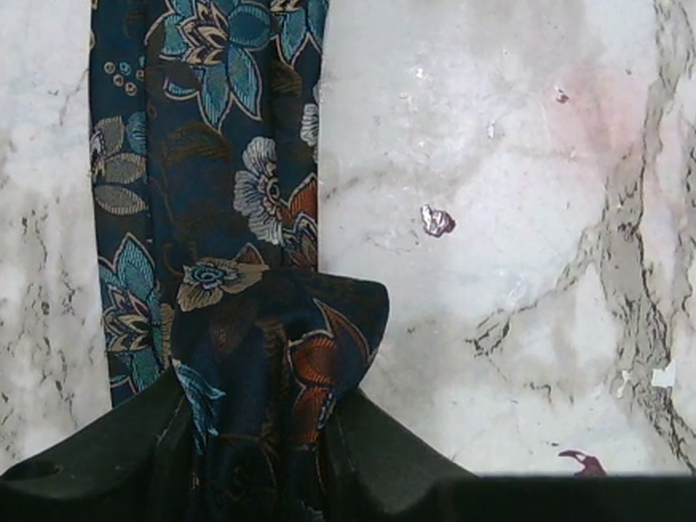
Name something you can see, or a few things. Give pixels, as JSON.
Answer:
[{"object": "tie", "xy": [211, 55]}]

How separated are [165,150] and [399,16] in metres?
0.073

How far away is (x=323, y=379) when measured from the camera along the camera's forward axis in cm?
11.1

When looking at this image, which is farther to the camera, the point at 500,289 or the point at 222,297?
the point at 500,289

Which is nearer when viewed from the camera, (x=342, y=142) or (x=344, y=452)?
(x=344, y=452)

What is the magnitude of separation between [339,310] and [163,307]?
1.98 inches

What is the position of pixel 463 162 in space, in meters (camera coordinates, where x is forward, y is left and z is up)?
(0.171, -0.031, 0.026)

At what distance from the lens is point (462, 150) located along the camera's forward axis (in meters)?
0.171

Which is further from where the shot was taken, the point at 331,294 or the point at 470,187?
the point at 470,187

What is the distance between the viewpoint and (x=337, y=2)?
168 mm

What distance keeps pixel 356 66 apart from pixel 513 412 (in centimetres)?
10.1

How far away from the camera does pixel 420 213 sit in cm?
16.8

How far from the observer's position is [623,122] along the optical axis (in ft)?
0.592

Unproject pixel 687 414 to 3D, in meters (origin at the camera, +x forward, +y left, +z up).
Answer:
(0.178, -0.093, -0.042)

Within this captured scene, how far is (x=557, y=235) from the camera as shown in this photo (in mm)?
174

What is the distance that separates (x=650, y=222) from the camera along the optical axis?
18.0cm

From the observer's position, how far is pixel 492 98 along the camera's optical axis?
0.570ft

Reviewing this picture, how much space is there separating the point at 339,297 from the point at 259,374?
0.023 meters
